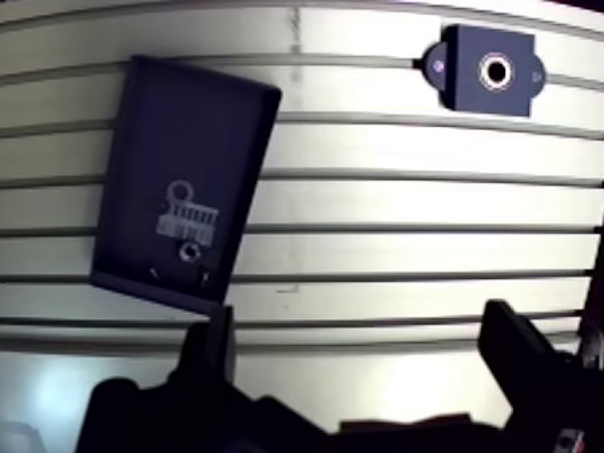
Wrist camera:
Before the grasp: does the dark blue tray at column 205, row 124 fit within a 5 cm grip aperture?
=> No.
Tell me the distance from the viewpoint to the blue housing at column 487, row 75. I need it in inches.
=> Approximately 15.1 in.
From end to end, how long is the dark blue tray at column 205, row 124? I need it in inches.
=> 8.2 in, roughly.
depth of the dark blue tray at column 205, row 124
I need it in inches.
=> About 16.6 in from the camera.
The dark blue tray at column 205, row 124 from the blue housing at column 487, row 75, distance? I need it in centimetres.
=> Best guess: 24.3 cm.
